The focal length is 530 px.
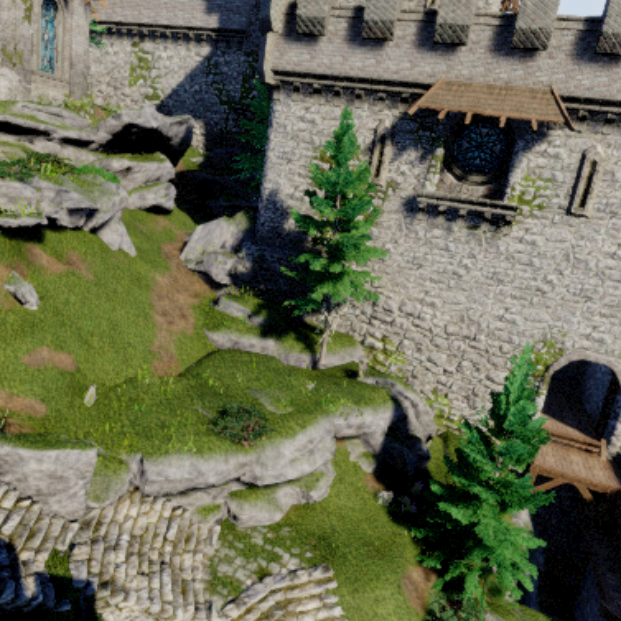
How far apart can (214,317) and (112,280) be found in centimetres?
484

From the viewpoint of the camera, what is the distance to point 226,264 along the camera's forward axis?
25.9 meters

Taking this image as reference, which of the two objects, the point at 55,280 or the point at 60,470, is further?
the point at 55,280

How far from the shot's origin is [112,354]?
1915 cm

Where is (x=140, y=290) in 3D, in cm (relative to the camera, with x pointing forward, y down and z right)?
(2291, -87, -752)

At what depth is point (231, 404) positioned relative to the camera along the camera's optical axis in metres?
18.0

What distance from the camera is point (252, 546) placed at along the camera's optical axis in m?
16.4

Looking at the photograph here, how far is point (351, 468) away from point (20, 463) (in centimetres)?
1127

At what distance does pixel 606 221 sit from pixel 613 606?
14.0 meters

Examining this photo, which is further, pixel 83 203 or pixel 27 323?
pixel 83 203

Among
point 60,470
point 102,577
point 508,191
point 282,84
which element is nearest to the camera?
point 102,577

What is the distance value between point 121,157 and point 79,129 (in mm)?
2481

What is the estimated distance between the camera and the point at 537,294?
23.2 meters

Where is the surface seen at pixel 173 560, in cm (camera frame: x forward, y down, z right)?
(1475, 703, -387)

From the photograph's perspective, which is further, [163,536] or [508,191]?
[508,191]

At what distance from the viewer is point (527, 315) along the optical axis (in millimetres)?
23479

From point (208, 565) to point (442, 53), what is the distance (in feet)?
68.9

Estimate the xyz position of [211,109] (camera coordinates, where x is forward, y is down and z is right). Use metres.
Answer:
(39.72, -15.35, -7.62)

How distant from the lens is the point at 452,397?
966 inches

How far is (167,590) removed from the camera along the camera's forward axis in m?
13.5

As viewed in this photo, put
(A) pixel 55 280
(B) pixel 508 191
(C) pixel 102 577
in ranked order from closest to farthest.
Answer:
(C) pixel 102 577
(A) pixel 55 280
(B) pixel 508 191

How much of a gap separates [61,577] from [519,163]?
2141 centimetres

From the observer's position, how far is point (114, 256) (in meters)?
23.1
